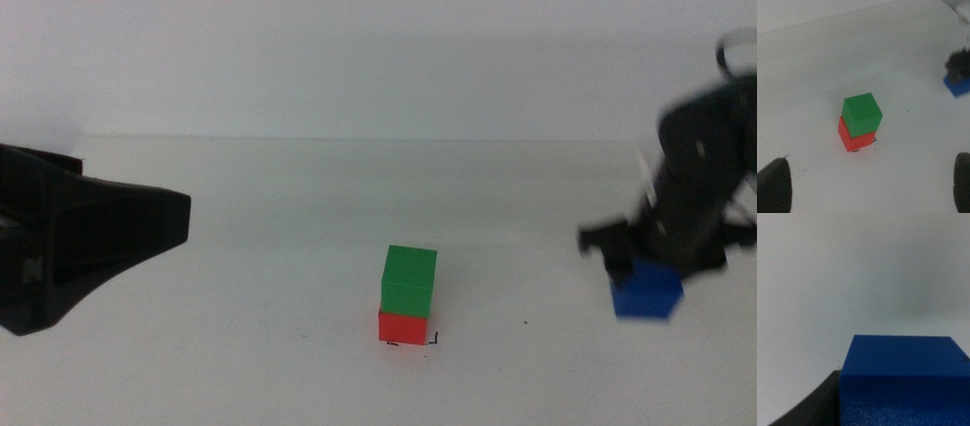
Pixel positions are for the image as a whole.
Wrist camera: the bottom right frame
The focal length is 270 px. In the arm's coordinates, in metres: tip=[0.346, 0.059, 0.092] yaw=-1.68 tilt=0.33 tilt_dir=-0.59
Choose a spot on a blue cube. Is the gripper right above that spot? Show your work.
Blue cube: at (910, 377)
Where the gripper would land: (903, 397)
Offset right in the image: about 0.002 m
Offset up in the image: about 0.011 m
Image right, in the arm's axes = (cos(yaw), sin(yaw)) = (cos(-1.68), sin(-1.68)) = (-0.109, -0.994)
Image up, in the arm's axes = (-sin(yaw), cos(yaw)) = (0.994, -0.109)
Move = offset right * image right + offset up * image up = 0.002 * (-0.109, -0.994) + 0.011 * (0.994, -0.109) = (0.011, -0.003) m
Goal = tip + move = (0.346, 0.059) + (0.011, -0.003) = (0.357, 0.056) m
Distance to move = sqrt(0.011^2 + (-0.003)^2) = 0.011 m
Lined up (within 0.02 m)? 0.011 < 0.02, so yes
